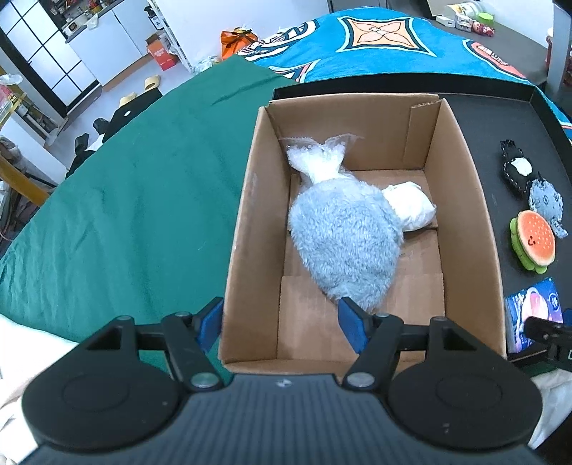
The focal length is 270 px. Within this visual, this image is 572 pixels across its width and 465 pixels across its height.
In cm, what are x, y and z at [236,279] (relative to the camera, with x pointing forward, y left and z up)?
(14.2, 2.5, -2.2)

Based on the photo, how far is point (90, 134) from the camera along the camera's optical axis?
1.495 meters

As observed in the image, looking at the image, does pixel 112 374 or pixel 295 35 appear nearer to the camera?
pixel 112 374

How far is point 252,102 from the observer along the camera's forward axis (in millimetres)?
371

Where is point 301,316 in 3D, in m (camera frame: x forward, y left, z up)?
(0.208, -0.015, -0.062)

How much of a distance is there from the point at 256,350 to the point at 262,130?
156mm

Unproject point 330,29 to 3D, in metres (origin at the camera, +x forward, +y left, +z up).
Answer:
(0.421, -0.098, 0.433)

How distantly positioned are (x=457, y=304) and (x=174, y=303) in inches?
10.30

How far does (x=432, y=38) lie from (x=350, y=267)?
1.644ft

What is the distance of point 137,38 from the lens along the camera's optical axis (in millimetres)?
1555

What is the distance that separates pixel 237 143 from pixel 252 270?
231 millimetres

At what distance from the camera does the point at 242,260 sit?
15.0 centimetres

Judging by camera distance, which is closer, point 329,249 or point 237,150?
point 329,249

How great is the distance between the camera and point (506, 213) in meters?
0.199

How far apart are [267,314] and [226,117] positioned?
31.3 centimetres

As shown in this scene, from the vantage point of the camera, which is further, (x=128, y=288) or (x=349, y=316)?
(x=128, y=288)

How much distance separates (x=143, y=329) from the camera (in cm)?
8.5

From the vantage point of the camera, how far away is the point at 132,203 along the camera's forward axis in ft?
1.161

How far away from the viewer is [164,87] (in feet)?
4.605

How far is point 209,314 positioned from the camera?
0.363 ft

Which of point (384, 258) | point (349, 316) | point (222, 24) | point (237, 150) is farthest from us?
point (222, 24)

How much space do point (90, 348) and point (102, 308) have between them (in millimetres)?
294

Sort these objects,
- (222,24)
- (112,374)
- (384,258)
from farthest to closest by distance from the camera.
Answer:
1. (222,24)
2. (384,258)
3. (112,374)
